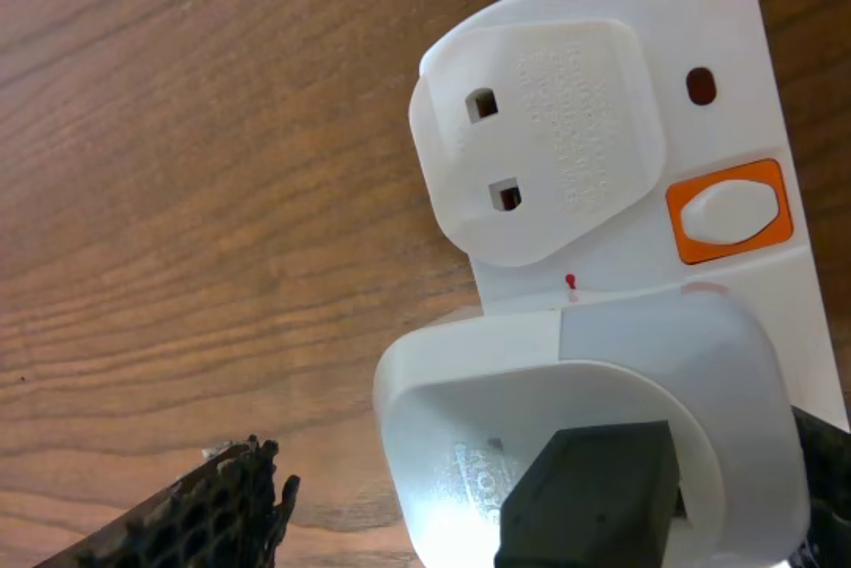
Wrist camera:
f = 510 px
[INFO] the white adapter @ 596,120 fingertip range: 66 millimetres.
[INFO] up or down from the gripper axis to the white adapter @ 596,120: Up.
